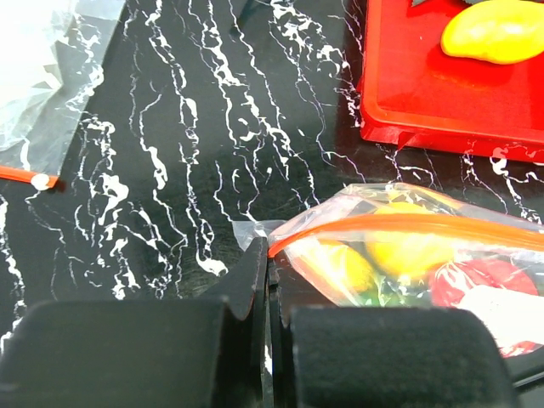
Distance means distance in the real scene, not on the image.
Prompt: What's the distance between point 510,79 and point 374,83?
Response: 21.8 centimetres

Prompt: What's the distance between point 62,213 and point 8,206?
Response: 6.2 centimetres

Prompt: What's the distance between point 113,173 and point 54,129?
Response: 8.8 centimetres

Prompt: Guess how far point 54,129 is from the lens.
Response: 37.7 centimetres

